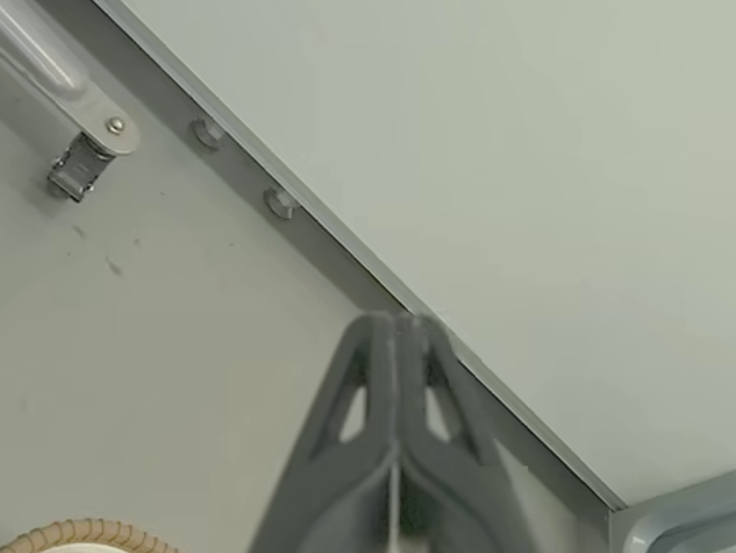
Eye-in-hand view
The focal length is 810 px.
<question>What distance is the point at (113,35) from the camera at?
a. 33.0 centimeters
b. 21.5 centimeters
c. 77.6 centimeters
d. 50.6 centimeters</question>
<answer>c</answer>
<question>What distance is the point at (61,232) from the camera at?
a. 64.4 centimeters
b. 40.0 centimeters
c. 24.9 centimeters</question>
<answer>a</answer>
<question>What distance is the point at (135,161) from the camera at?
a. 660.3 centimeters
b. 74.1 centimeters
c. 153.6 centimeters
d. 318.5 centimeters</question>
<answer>b</answer>
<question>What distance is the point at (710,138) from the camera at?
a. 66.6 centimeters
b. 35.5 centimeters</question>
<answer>a</answer>
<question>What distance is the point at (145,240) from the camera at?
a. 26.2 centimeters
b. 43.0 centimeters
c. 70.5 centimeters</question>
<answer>c</answer>
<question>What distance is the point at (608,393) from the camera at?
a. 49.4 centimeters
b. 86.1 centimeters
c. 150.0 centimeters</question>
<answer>b</answer>
